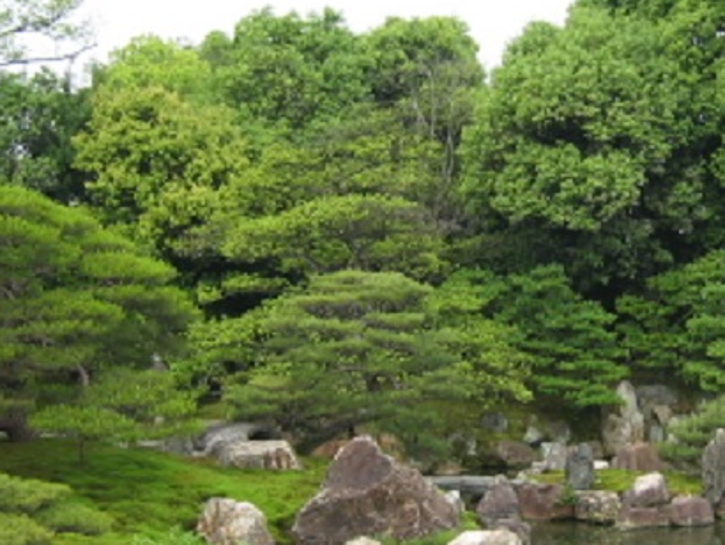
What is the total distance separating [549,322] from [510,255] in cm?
364

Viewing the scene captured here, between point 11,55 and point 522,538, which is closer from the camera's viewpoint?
point 522,538

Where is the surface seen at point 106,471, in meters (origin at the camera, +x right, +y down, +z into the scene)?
(-4.34, 3.41, 26.69)

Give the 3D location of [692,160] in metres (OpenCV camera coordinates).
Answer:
(8.82, -3.01, 40.41)

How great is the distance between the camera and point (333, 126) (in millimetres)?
36611

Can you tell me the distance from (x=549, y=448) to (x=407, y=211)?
21.1 feet

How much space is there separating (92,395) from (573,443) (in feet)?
53.0

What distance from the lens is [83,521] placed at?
70.6ft

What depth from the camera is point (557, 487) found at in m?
31.5

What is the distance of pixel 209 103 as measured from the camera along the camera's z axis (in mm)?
43038

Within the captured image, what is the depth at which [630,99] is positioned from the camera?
1511 inches

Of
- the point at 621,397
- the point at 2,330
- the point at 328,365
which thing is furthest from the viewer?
the point at 621,397

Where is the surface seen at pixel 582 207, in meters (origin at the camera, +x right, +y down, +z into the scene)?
(5.46, -1.60, 37.67)

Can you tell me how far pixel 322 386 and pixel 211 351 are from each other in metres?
3.18

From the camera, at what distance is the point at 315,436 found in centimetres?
3249

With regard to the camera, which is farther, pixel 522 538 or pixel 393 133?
pixel 393 133

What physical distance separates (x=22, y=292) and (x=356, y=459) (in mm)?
6371

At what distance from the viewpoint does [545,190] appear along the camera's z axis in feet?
125

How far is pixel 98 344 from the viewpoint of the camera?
1016 inches

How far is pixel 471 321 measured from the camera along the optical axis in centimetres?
3557

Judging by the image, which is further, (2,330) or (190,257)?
(190,257)

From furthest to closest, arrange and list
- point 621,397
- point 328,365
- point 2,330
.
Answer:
point 621,397 → point 328,365 → point 2,330

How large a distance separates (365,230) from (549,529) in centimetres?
839
